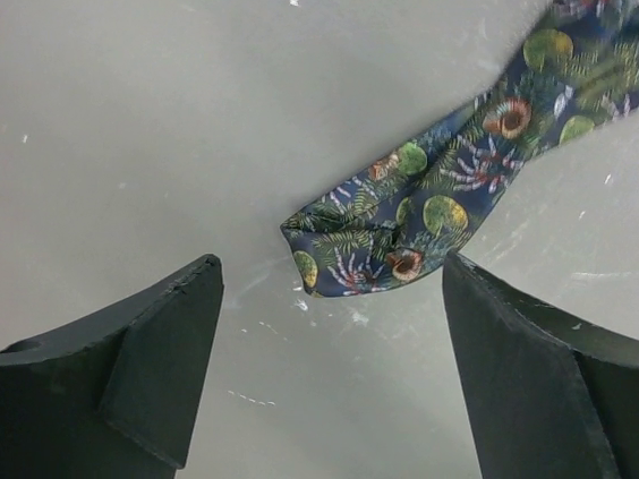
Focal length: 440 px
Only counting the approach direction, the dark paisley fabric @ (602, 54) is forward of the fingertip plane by 9.8 centimeters.
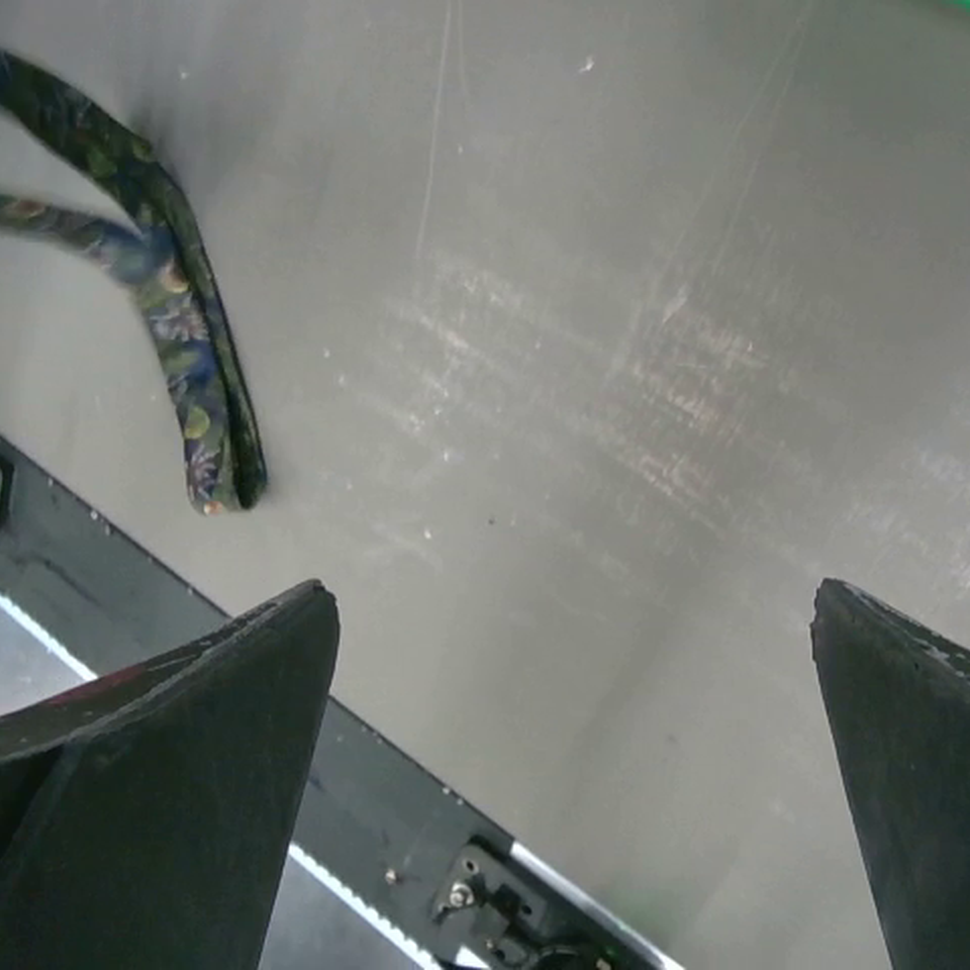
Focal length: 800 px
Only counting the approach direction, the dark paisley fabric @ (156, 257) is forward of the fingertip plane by 30.0 centimeters.
